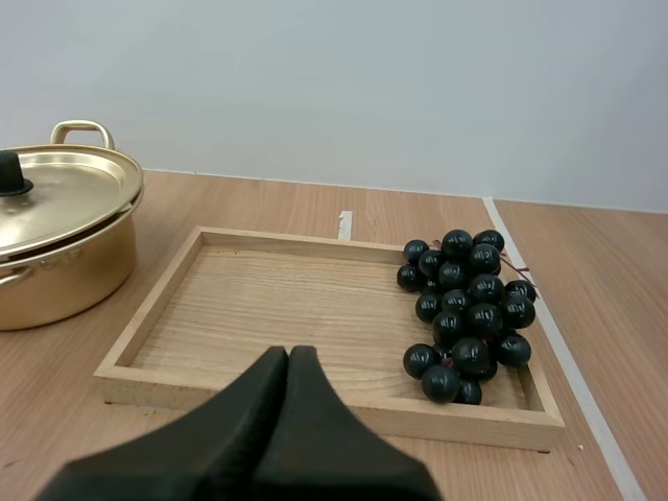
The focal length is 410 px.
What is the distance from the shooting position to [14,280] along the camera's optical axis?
0.784 ft

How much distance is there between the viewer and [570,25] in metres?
0.370

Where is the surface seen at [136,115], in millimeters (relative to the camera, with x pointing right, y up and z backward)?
(-227, 158, -454)

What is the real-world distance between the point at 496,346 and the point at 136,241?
0.288 metres

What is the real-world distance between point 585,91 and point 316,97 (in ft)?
0.892

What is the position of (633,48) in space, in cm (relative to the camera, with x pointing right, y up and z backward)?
(27.9, 19.4, -37.8)

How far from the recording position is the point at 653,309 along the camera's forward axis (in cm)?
33.5

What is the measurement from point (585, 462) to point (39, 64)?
0.593 meters

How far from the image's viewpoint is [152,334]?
0.890 ft

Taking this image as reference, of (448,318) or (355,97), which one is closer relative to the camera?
(448,318)

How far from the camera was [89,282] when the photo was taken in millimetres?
282

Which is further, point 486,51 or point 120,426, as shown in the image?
point 486,51

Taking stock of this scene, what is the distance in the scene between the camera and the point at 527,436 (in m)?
0.223

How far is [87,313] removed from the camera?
294mm

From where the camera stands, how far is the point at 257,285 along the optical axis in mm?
318

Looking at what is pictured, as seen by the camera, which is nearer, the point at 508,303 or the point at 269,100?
the point at 508,303

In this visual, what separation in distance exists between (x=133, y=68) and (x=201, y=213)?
0.171 meters

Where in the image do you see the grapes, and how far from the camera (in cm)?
[463,313], 25.5 cm
